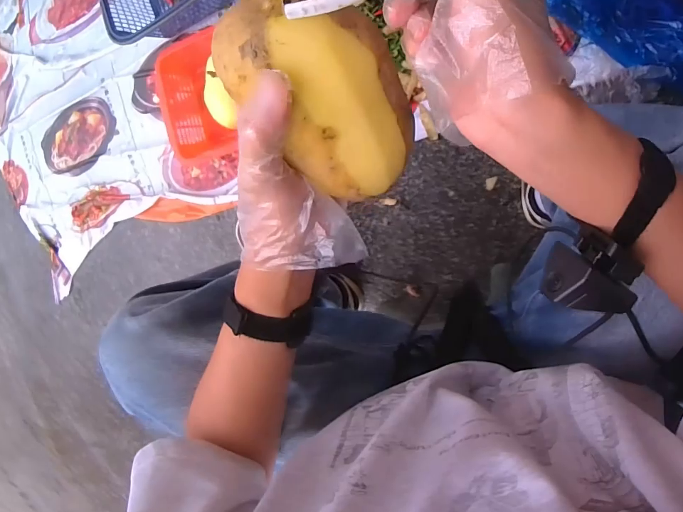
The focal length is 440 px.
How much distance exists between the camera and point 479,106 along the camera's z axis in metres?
0.190

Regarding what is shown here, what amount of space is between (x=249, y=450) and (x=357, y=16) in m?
0.337

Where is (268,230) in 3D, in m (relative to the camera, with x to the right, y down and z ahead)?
(-0.047, -0.016, 0.280)

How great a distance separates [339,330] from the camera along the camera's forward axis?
50.2cm

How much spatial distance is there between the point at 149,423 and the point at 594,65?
0.836 meters

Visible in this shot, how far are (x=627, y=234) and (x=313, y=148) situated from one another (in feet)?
0.617

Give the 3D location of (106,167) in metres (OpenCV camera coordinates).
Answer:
(-0.515, -0.179, 0.839)

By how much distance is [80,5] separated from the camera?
2.473 ft

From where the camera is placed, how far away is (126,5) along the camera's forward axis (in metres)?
0.659

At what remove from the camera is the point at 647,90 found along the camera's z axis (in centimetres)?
63.2

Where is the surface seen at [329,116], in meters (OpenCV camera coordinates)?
(-0.008, -0.080, 0.242)

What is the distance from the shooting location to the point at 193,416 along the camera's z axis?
1.147 feet

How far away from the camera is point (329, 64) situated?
0.223m

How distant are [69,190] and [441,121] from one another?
0.934 m

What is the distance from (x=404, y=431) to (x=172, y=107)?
24.97 inches

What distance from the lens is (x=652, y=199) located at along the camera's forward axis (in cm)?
19.2

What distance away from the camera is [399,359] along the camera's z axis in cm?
46.1
